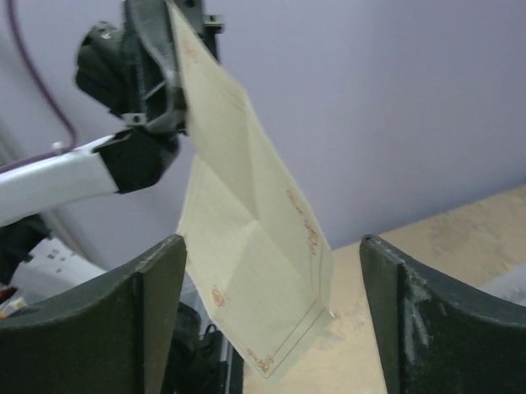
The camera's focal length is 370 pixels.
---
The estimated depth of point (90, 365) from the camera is 9 cm.
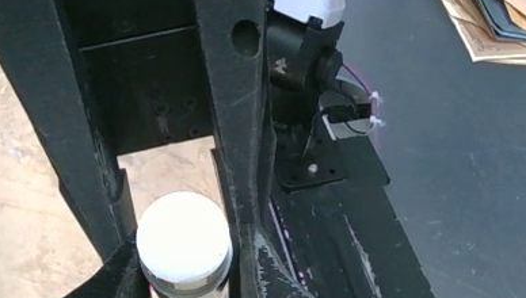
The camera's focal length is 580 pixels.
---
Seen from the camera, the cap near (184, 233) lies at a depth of 11 cm.
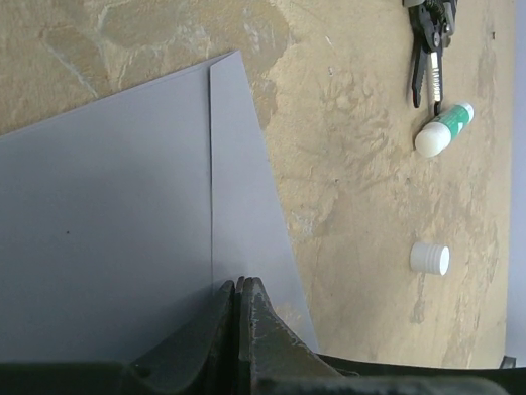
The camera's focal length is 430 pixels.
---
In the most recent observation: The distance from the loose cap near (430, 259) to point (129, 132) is 23 cm.
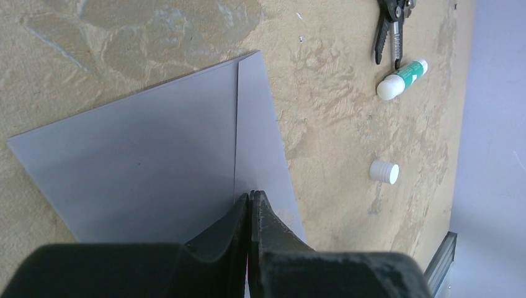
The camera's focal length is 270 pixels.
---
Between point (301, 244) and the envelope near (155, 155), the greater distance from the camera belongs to the envelope near (155, 155).
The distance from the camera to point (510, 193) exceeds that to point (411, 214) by 13 cm.
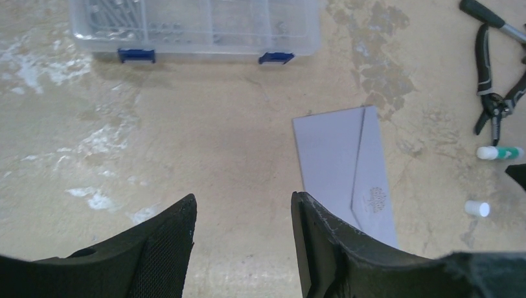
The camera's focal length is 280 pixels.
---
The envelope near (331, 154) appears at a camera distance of 31 cm.
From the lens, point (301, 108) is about 30 cm away.
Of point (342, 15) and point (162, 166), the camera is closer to point (162, 166).
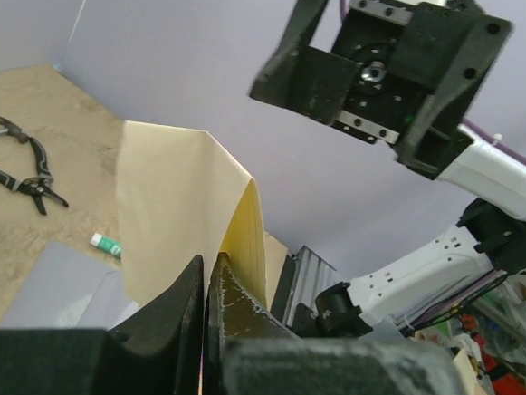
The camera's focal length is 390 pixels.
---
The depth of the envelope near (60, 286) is 50 cm.
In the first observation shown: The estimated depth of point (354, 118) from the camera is 70 cm.
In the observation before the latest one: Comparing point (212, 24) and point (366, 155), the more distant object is point (366, 155).
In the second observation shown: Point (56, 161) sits 15 cm from the camera.
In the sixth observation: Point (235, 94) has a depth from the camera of 84 cm.
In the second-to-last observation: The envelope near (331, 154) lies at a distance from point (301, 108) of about 6 cm.
